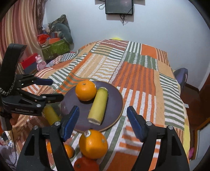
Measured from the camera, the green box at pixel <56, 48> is 1.165 meters away.
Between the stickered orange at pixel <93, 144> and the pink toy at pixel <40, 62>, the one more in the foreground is the stickered orange.
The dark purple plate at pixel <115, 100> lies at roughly 0.238 meters from the camera.
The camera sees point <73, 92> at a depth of 0.273 meters.
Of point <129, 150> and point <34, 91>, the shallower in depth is point <129, 150>.
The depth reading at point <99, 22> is 0.995 meters.
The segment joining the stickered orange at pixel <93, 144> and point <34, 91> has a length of 0.381 meters.
